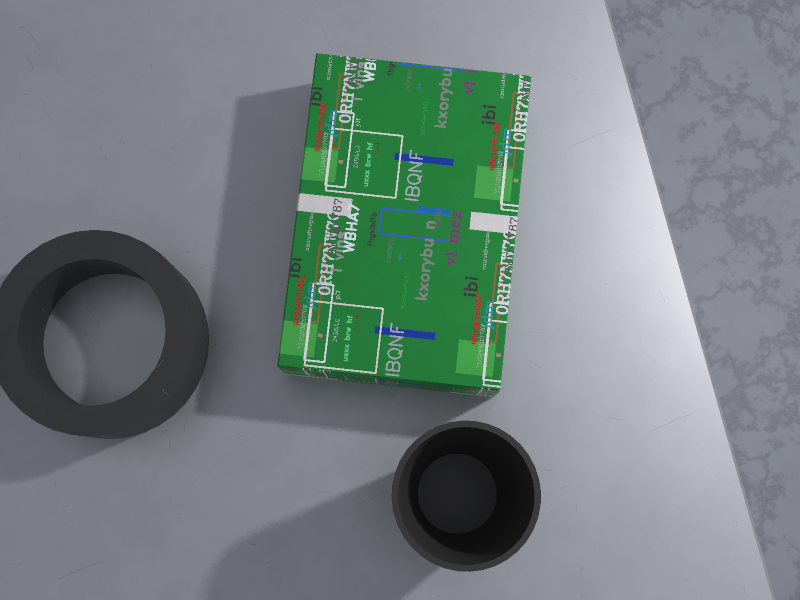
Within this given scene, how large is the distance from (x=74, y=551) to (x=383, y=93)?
0.296m

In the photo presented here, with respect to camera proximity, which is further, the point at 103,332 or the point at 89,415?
the point at 103,332

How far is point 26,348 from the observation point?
67.2 cm

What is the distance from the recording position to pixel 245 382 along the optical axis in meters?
0.703

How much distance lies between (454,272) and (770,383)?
38.32 inches

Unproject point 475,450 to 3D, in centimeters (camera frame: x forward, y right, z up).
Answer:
(66.8, 3.9, -7.8)

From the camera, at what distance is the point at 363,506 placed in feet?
2.277

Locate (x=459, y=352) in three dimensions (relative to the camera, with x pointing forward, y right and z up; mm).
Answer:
(655, 30, -27)

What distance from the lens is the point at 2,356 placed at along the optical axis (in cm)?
65.7

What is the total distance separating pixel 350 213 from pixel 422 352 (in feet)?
0.267

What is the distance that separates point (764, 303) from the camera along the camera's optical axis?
5.078 feet

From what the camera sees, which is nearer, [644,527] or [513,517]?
[513,517]

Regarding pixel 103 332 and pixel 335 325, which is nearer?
pixel 335 325

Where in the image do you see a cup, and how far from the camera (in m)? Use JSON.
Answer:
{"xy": [466, 496], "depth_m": 0.691}

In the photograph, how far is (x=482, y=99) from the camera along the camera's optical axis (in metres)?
0.674

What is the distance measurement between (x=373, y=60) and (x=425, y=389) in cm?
17.9

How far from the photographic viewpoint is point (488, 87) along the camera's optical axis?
0.675m

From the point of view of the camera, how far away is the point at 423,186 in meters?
0.668
